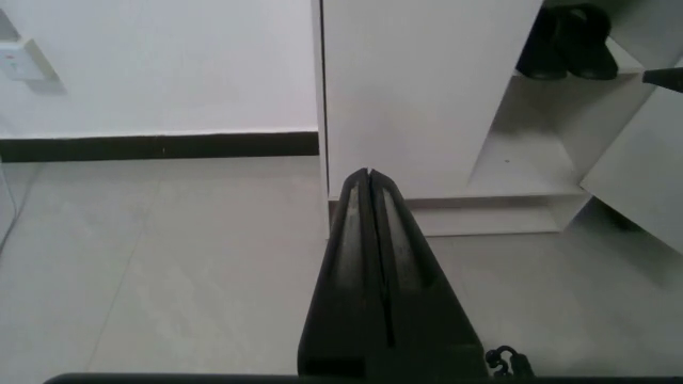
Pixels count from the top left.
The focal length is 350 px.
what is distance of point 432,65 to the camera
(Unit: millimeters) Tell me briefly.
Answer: Measured from the camera, point 432,65 is 369 mm away.
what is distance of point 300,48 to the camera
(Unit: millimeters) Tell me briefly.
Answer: Measured from the camera, point 300,48 is 584 mm away.
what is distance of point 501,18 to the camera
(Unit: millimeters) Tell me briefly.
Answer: Measured from the camera, point 501,18 is 335 mm away.
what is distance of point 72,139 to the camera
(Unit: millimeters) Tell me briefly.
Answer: Measured from the camera, point 72,139 is 691 mm away.
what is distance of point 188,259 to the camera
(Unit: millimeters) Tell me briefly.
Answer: Measured from the camera, point 188,259 is 600 mm away.
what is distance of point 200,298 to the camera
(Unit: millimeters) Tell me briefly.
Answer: Measured from the camera, point 200,298 is 558 mm away.
